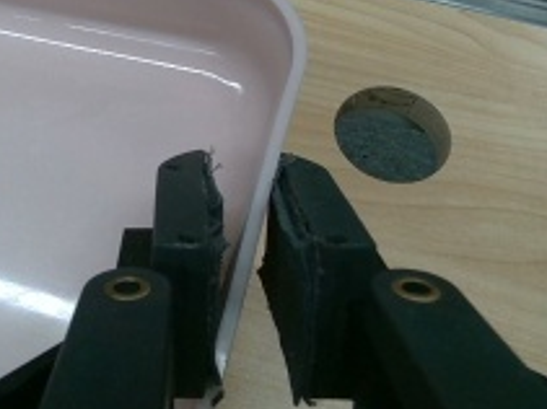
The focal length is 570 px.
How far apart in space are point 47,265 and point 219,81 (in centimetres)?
7.7

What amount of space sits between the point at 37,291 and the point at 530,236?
0.185 metres

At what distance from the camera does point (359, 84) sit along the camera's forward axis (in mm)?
263

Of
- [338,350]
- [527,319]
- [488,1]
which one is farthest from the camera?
[488,1]

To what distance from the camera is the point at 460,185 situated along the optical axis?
9.62 inches

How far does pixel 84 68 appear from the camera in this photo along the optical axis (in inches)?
6.93

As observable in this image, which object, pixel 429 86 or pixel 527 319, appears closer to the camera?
pixel 527 319

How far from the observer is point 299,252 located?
8.3cm

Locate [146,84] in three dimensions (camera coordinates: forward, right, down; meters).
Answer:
(0.175, -0.041, -0.039)

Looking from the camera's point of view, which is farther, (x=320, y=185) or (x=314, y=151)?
(x=314, y=151)

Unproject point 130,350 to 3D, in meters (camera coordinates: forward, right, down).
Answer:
(0.060, -0.015, 0.016)

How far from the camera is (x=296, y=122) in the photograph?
0.250m

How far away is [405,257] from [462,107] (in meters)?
0.079

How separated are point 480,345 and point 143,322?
3.7 cm

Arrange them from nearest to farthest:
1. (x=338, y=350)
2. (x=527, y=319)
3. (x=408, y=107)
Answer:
(x=338, y=350) < (x=527, y=319) < (x=408, y=107)

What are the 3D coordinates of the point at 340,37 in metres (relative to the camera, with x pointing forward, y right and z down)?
(0.275, 0.032, -0.081)

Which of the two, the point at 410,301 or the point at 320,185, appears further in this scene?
the point at 320,185

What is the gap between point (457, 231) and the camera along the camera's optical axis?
0.770 ft

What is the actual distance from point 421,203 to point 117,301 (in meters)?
0.188

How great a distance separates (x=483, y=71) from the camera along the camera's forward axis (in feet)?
0.894

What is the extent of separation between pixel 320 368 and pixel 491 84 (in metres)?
0.221

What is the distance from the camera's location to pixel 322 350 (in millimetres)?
83

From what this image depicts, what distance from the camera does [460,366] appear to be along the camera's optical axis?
6.2 centimetres
